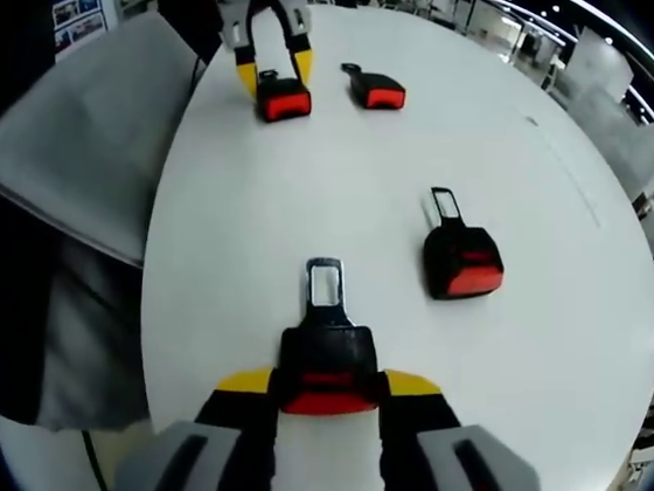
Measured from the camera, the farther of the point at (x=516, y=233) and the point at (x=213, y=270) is the point at (x=516, y=233).
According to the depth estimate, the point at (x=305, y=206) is 17.7 cm from the camera.
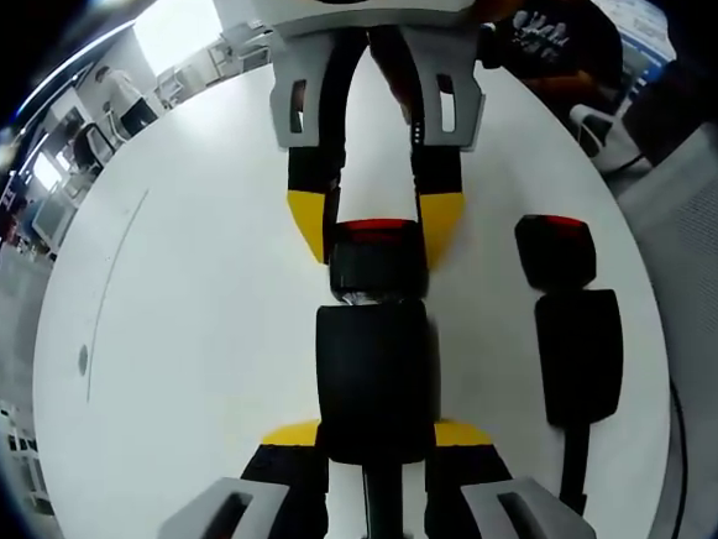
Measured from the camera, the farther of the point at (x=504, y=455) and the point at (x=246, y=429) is the point at (x=246, y=429).
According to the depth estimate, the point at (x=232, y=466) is 11.4 cm from the camera.
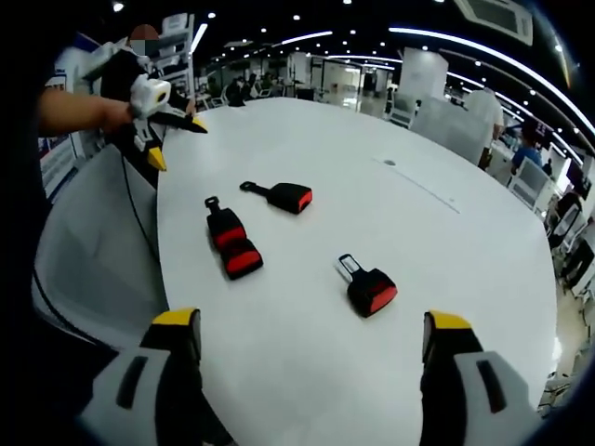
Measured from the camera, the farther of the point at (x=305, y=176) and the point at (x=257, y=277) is the point at (x=305, y=176).
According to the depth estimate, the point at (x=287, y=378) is 15.8 cm from the camera.
